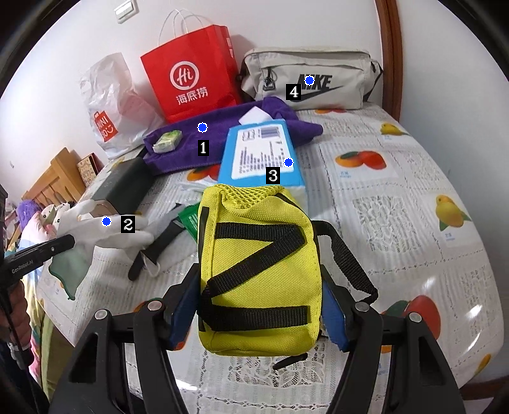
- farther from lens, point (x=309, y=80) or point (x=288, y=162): Point (x=309, y=80)
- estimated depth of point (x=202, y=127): 45.7 cm
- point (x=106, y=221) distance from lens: 17.9 cm
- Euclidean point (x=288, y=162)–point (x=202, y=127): 36.0 cm
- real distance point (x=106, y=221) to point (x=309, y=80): 48.6 cm
